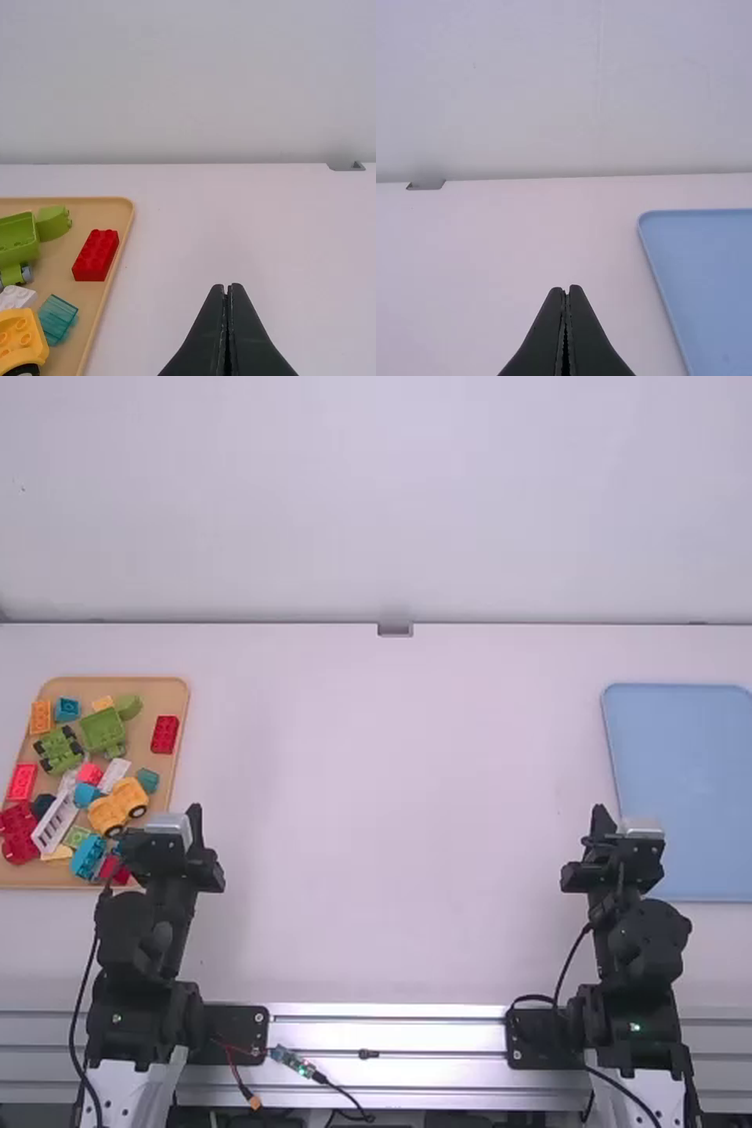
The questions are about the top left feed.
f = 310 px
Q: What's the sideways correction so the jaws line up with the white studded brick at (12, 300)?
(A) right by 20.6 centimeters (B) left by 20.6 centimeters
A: B
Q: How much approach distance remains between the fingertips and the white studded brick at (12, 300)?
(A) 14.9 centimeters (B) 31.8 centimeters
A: A
